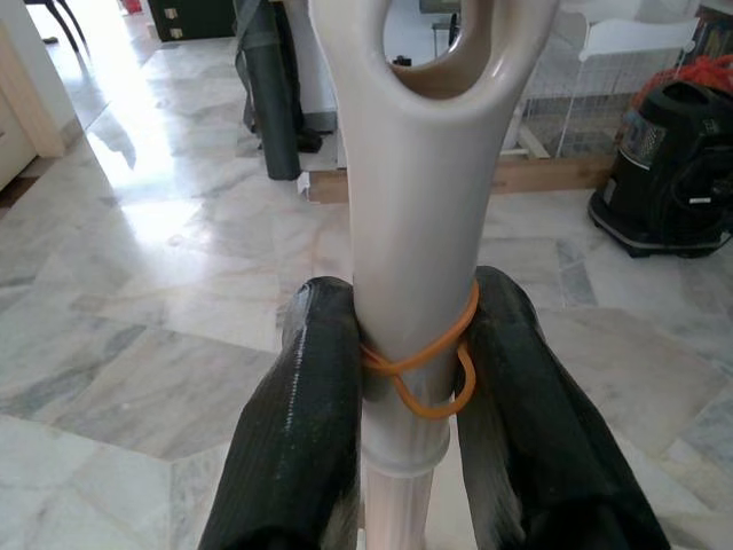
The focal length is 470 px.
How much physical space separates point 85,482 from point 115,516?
3.81 inches

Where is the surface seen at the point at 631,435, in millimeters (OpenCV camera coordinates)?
(505, 316, 897)

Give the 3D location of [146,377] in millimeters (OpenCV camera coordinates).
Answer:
(-493, 232, 1023)

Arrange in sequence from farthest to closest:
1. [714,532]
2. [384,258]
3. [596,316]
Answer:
[596,316] → [714,532] → [384,258]

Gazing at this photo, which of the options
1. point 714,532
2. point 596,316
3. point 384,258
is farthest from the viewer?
point 596,316

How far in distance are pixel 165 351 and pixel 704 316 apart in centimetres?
126.7

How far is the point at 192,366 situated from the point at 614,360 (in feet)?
3.05

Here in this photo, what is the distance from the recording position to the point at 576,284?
3.908ft

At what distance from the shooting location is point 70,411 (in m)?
0.96

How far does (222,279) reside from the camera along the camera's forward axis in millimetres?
1252

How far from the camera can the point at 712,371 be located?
987 millimetres

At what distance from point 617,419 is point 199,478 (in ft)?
2.67

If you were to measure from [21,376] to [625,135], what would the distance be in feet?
5.19

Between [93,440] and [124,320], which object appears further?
[124,320]

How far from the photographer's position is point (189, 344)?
1.09m

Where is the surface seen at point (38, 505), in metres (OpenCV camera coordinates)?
(-0.594, 0.419, 0.835)

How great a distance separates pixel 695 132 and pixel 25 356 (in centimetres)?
162.2

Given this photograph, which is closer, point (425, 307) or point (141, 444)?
point (425, 307)

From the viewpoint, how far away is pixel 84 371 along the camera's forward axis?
103.8 centimetres

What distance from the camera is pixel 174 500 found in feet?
2.74

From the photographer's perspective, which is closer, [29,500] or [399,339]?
[399,339]

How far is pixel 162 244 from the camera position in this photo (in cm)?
137.2

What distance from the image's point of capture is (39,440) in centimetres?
92.1
